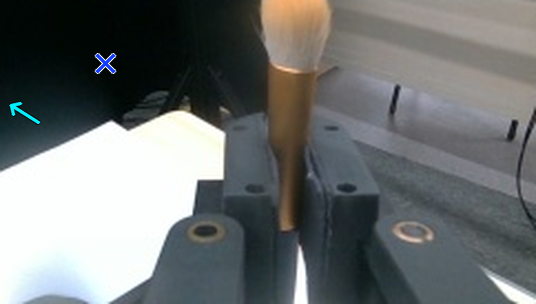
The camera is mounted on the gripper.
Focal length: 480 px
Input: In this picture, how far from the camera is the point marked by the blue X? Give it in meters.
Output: 1.33 m
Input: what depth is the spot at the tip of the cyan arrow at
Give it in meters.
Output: 1.15 m
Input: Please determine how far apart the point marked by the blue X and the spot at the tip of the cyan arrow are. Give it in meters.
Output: 0.28 m
